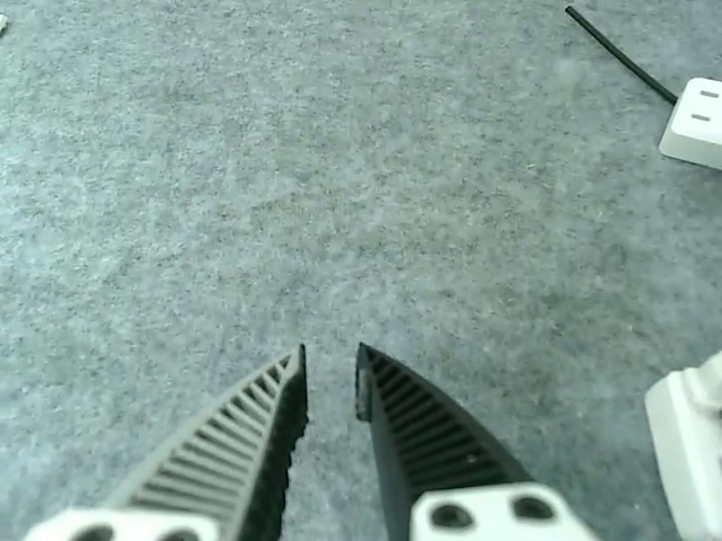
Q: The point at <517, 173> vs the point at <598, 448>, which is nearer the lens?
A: the point at <598, 448>
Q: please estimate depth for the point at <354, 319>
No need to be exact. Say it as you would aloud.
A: one hundred ninety-four millimetres
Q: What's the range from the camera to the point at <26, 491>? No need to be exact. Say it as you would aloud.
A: one hundred seventy-one millimetres
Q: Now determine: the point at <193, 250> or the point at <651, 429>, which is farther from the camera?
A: the point at <193, 250>
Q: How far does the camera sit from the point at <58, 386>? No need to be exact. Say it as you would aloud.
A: one hundred eighty-nine millimetres
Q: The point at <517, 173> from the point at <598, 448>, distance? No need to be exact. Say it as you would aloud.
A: one hundred sixteen millimetres
